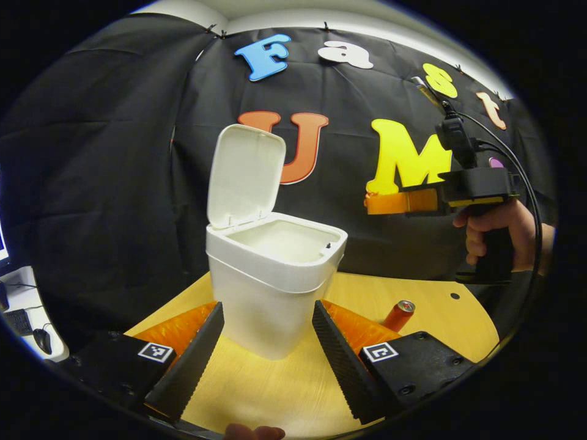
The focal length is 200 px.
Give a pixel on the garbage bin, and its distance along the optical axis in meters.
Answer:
[275, 287], 0.216 meters

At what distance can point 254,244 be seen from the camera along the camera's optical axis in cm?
38.5

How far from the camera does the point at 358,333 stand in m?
0.09

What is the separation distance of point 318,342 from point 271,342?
0.495 ft

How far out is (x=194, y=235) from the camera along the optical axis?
0.72 metres

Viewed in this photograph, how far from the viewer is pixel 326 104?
1.833 ft

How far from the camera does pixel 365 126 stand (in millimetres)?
547

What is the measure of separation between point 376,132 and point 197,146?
618 millimetres

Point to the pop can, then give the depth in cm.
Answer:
[398,315], 36.0 cm

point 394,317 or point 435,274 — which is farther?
point 435,274

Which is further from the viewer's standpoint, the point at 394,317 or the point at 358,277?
the point at 358,277

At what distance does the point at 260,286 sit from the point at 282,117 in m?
0.62

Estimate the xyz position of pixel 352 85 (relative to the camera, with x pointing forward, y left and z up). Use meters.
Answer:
(0.520, -0.227, 0.542)

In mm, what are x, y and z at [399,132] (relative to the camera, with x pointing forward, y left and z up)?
(525, -363, 331)

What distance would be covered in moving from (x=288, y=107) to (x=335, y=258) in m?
0.60

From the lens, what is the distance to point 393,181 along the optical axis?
56.6 cm

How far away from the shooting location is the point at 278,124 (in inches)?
23.56

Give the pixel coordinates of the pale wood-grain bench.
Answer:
(280, 391)

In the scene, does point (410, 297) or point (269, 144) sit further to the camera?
point (410, 297)

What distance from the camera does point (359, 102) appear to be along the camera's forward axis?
0.53 metres
